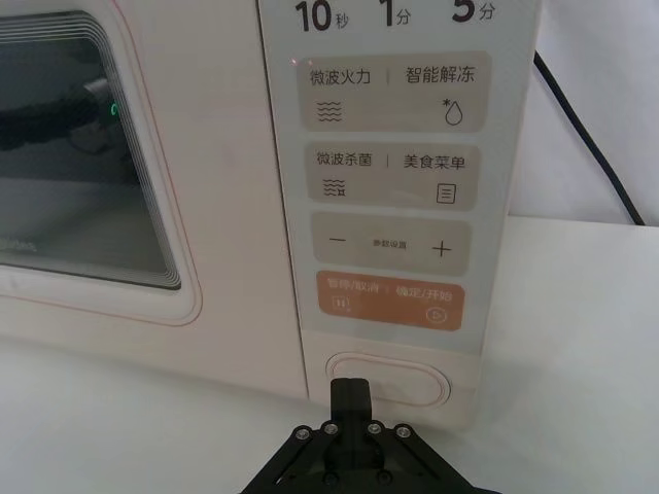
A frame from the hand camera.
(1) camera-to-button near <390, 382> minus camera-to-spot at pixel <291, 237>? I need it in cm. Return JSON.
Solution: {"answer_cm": 2.5}
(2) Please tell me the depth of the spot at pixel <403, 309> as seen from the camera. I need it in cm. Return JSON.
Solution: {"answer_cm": 16.4}
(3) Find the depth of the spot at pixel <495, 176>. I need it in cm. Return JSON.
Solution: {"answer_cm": 12.7}
